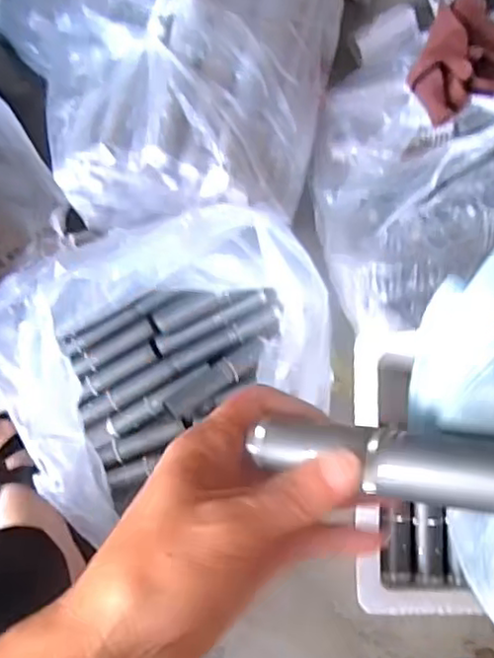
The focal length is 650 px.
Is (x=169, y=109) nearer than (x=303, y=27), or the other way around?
(x=169, y=109)

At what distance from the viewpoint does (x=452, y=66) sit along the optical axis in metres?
0.679

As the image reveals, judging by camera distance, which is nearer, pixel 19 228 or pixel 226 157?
pixel 226 157

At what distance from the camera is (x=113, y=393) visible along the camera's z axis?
727 mm

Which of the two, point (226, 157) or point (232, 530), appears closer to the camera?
point (232, 530)

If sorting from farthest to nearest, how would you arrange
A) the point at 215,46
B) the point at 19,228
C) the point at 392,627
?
the point at 19,228 → the point at 215,46 → the point at 392,627

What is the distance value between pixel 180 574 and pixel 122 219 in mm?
600

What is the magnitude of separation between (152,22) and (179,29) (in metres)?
0.027

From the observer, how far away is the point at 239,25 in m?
0.707

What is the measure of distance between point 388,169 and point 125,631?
23.05 inches

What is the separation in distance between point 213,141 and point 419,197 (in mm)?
213

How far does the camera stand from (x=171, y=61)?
2.232 feet

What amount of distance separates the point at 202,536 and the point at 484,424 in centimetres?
11.5

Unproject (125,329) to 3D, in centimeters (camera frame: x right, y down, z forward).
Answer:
(-13.5, 0.5, 75.4)

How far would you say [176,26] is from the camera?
0.691m

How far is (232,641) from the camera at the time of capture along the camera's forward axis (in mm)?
651

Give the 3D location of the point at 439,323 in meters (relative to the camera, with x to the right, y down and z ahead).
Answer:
(0.077, -0.002, 0.258)

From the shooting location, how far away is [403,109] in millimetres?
717

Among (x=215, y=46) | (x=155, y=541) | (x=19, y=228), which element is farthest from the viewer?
(x=19, y=228)

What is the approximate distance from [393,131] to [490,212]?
14.1 centimetres

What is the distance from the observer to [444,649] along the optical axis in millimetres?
615

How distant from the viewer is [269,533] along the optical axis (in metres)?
0.228

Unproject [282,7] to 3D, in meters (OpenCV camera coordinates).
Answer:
(0.039, -0.327, 0.733)
